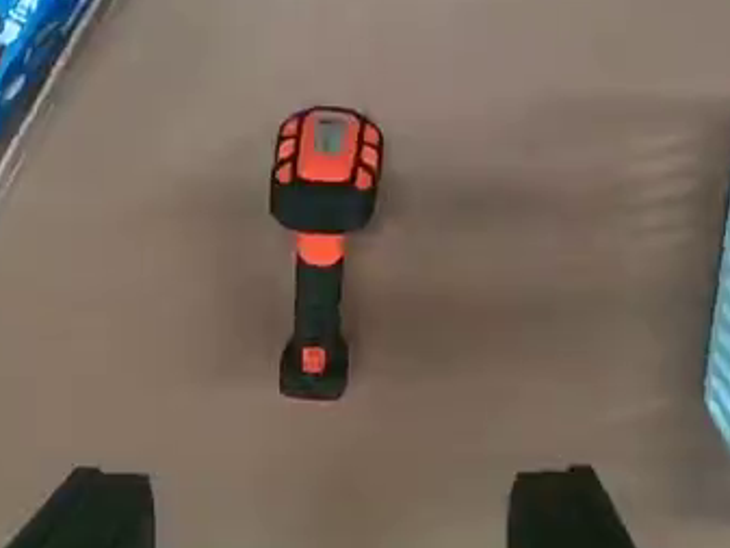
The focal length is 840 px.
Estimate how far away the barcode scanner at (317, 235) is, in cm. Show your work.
Real size: about 20.0 cm
Edges: (295, 398), (336, 108)
Apparent size = sqrt((336 - 295)^2 + (398 - 108)^2) = 293 px
Depth = focal length * real size / apparent size = 840 * 20.0 / 293 = 57.3 cm
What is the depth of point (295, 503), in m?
0.673
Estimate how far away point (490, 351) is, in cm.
64.1
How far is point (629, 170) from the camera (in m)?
0.608
